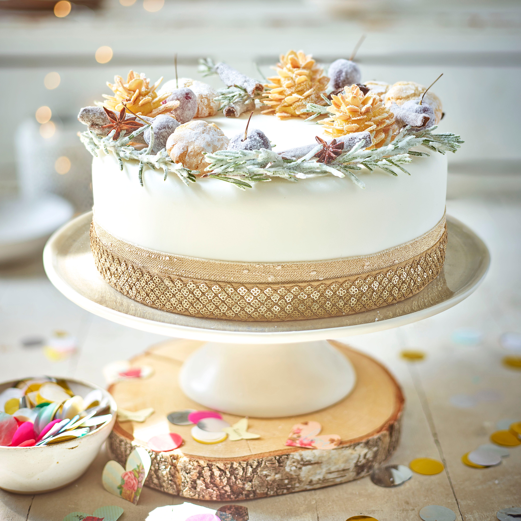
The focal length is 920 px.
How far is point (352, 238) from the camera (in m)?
0.537
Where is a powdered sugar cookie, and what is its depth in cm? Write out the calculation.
Position in the image: (195, 144)
Opposite edges: (168, 153), (223, 133)
Apparent size = sqrt((223 - 168)^2 + (153 - 133)^2) = 59 px
Actual size ≈ 3.4 cm
Distance = focal length * actual size / apparent size = 920 * 3.4 / 59 = 53.0 cm
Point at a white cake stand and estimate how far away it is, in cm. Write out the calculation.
Position in the image: (262, 347)
Opposite edges: (49, 278), (465, 297)
Apparent size = sqrt((465 - 49)^2 + (297 - 278)^2) = 416 px
Actual size ≈ 29.1 cm
Distance = focal length * actual size / apparent size = 920 * 29.1 / 416 = 64.4 cm
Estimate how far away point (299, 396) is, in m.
0.646
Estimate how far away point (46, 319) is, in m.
0.863
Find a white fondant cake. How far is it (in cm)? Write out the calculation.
Position in the image: (269, 206)
Opposite edges: (95, 206), (444, 206)
Apparent size = 444 - 95 = 349 px
Actual size ≈ 20.3 cm
Distance = focal length * actual size / apparent size = 920 * 20.3 / 349 = 53.5 cm
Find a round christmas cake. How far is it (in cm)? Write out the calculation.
Position in the image: (269, 191)
Opposite edges: (94, 191), (443, 191)
Apparent size = 443 - 94 = 349 px
Actual size ≈ 20.6 cm
Distance = focal length * actual size / apparent size = 920 * 20.6 / 349 = 54.3 cm
